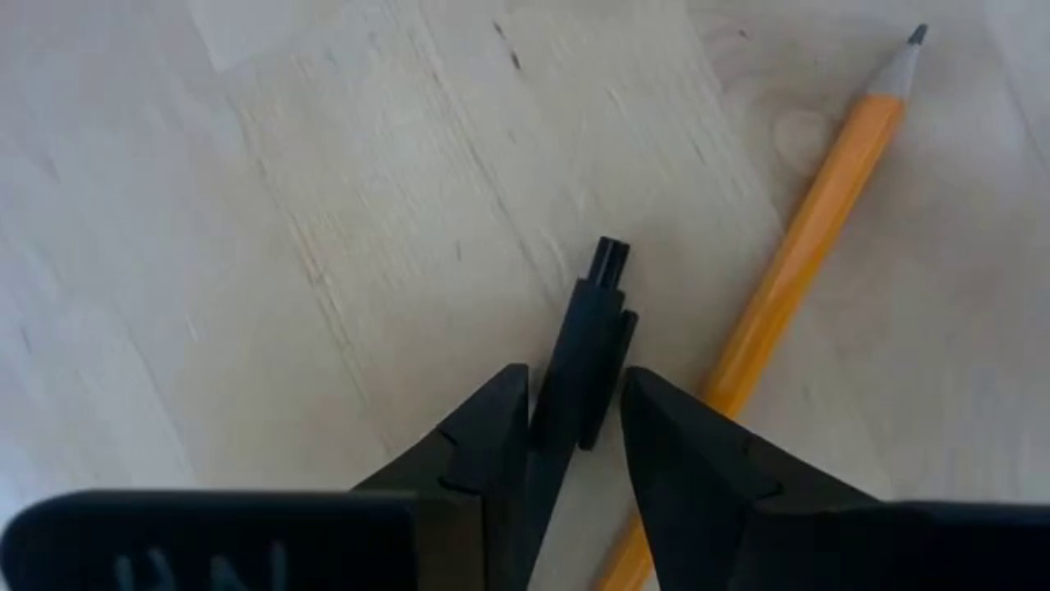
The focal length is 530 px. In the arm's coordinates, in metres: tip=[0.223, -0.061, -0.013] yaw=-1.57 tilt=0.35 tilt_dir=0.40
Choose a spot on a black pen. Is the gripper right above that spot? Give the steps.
Black pen: at (578, 370)
Spot straight below the gripper: (578, 393)
Gap right in the image ≈ 0.000 m
Gap up in the image ≈ 0.006 m
Image right, in the arm's axes = (cos(yaw), sin(yaw)) = (cos(-1.57), sin(-1.57)) = (0.001, -1.000)
Image up, in the arm's axes = (-sin(yaw), cos(yaw)) = (1.000, 0.001)
Move = gap right · image right + gap up · image up = 0.000 · (0.001, -1.000) + 0.006 · (1.000, 0.001) = (0.006, 0.000) m
Target = tip + move = (0.223, -0.061) + (0.006, 0.000) = (0.229, -0.061) m
Length of the move = √(0.006² + 0.000²) = 0.006 m
Lined up (within 0.02 m)? 0.006 < 0.02, so yes
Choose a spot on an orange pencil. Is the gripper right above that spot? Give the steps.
Orange pencil: at (788, 286)
Spot straight below the gripper: (578, 393)
Gap right in the image ≈ 0.039 m
Gap up in the image ≈ 0.022 m
Image right, in the arm's axes = (cos(yaw), sin(yaw)) = (cos(-1.57), sin(-1.57)) = (0.001, -1.000)
Image up, in the arm's axes = (-sin(yaw), cos(yaw)) = (1.000, 0.001)
Move = gap right · image right + gap up · image up = 0.039 · (0.001, -1.000) + 0.022 · (1.000, 0.001) = (0.022, -0.039) m
Target = tip + move = (0.223, -0.061) + (0.022, -0.039) = (0.245, -0.100) m
Length of the move = √(0.022² + (-0.039)²) = 0.045 m
Lined up (within 0.02 m)? 0.045 ≥ 0.02, so no
